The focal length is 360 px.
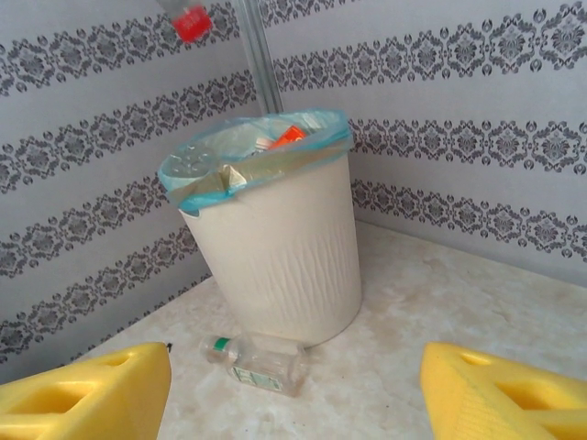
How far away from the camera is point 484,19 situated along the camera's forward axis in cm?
46.9

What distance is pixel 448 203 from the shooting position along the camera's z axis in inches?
25.28

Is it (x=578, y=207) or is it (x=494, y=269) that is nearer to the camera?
(x=578, y=207)

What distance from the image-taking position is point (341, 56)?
2.178 feet

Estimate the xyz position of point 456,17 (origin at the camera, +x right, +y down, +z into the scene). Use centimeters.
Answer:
(22.5, -28.5, 49.3)

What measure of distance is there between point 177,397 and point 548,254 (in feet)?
1.959

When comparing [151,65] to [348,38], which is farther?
[151,65]

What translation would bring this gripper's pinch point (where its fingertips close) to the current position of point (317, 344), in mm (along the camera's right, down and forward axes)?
(36, 146, 449)

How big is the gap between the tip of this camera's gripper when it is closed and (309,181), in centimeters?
33.6

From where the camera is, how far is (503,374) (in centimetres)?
7.2

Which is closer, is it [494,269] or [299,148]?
[299,148]

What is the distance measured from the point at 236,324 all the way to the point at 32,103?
49.4cm

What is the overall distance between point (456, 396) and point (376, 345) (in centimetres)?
47.1

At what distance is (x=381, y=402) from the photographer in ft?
1.438

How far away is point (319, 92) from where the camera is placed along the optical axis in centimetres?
74.7

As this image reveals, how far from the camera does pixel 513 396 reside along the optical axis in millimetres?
71

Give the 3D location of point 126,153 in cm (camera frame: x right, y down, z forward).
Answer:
(-32.0, -13.4, 68.5)

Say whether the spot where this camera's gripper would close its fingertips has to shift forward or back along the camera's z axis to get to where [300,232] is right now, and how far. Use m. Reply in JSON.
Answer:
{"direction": "forward", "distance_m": 0.350}

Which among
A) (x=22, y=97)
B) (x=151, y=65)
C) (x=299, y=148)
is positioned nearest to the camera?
(x=299, y=148)

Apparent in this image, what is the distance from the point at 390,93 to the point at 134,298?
0.648 m

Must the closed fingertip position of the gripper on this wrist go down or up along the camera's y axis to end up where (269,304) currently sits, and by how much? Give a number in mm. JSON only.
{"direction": "down", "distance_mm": 76}

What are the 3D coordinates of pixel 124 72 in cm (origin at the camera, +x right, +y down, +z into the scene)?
(-30.9, -27.5, 65.2)

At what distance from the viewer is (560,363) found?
1.402ft

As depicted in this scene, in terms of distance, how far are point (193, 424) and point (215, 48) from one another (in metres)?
0.694

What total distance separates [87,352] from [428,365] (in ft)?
2.650

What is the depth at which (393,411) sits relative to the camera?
0.426 meters

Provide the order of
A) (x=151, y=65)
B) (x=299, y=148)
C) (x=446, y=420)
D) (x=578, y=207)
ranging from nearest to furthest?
(x=446, y=420)
(x=299, y=148)
(x=578, y=207)
(x=151, y=65)
